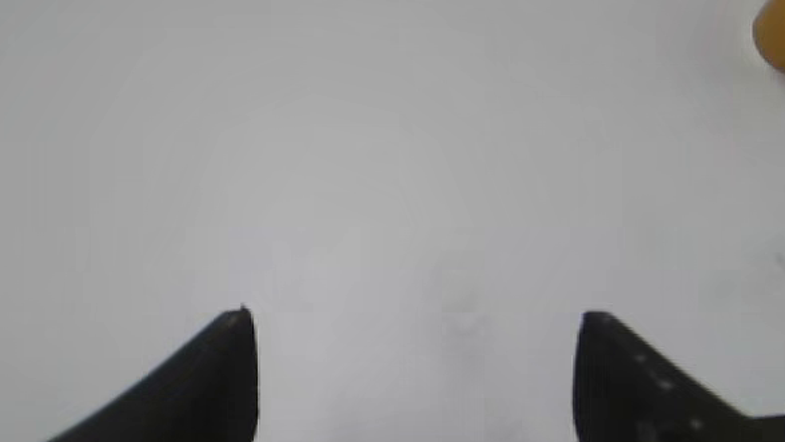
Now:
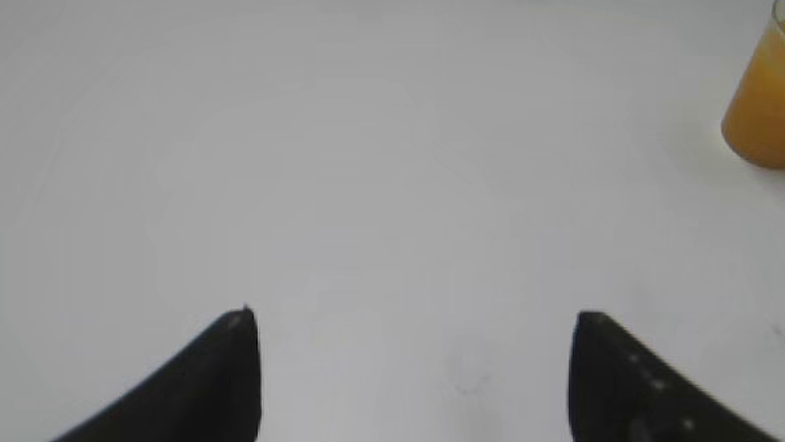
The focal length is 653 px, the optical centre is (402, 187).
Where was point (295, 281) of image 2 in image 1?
[275, 204]
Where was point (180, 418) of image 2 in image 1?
on the gripper
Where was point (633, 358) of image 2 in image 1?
on the gripper
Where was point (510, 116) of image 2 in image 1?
[516, 11]
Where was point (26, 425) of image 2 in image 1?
[0, 355]
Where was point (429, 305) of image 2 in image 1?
[418, 233]
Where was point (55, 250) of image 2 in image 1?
[13, 164]
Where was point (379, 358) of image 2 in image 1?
[365, 290]
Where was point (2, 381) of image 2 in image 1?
out of view
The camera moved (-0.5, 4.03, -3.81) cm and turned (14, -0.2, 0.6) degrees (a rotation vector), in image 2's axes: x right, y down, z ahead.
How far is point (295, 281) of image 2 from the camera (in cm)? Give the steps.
Match in image 1: (275, 204)
Lens distortion: small
Without the rotation = (275, 204) rotated by (-14, 0.2, -0.6) degrees = (274, 369)
Parallax in y = 369 − 281 = 88 px
Pixels from centre = 369 − 187 = 182 px
Depth = (focal length × move down − pixels from centre × move ahead) ÷ parallax = (653 × 4.03 − 182 × (-3.81)) ÷ 88 = (2631.59 − (-693.42)) ÷ 88 = 3325.01 ÷ 88 = 37.8 cm
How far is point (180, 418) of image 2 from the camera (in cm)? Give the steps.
Match in image 1: it moves with the camera, so can't triangulate
Depth by eye ≈ 8.5 cm
